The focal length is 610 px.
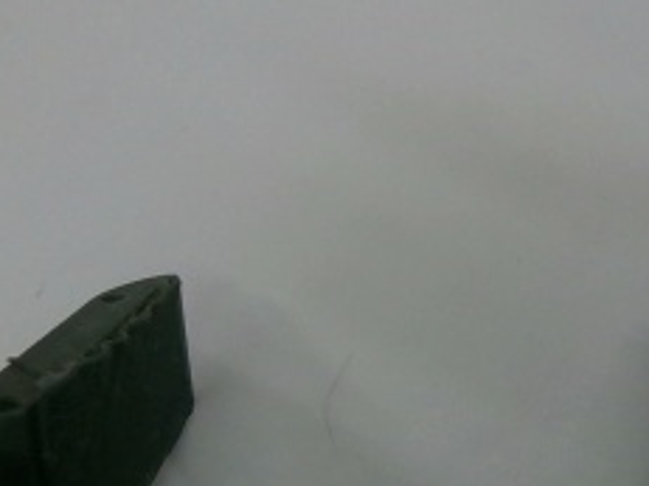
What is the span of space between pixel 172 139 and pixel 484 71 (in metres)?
0.076

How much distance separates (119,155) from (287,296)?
0.053m

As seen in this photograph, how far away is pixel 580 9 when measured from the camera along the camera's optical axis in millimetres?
150

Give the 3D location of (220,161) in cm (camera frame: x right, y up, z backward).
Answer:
(-2.4, 1.9, -14.6)

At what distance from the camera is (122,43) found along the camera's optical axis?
0.161 m

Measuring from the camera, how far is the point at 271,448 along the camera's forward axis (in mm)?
122

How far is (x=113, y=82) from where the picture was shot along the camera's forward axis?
15.7 centimetres

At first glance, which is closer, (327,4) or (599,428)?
(599,428)

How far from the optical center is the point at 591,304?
12.4cm

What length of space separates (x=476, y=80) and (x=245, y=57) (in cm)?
5.7

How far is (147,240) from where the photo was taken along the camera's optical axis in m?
0.140

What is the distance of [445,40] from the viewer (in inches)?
5.95

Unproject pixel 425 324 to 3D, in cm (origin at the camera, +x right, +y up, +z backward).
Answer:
(2.1, -1.7, -12.6)

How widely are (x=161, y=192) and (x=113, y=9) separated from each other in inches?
2.18

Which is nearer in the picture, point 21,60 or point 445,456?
point 445,456

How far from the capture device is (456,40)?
0.495 ft

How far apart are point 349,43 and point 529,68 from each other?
45mm

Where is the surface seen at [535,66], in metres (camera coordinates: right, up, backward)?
(0.052, 0.043, -0.146)

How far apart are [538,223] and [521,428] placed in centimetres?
4.5

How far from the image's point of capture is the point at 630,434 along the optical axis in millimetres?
114
